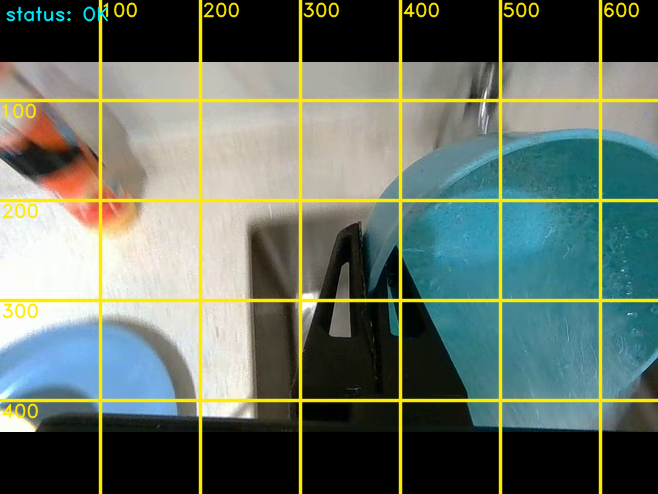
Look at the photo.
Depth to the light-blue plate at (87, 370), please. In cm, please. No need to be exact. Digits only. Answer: 27
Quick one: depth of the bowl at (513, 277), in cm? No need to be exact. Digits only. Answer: 15
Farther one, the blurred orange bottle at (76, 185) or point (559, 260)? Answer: blurred orange bottle at (76, 185)
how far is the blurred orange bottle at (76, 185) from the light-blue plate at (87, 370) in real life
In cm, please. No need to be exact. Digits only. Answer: 16
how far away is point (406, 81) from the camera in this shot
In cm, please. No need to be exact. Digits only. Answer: 38
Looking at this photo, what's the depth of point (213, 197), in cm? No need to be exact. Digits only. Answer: 36
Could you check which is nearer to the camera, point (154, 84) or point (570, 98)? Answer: point (154, 84)
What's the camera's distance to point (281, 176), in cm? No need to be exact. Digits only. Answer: 39
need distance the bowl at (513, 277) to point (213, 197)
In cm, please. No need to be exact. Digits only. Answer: 31
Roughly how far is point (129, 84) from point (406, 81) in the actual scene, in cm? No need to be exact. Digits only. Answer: 29
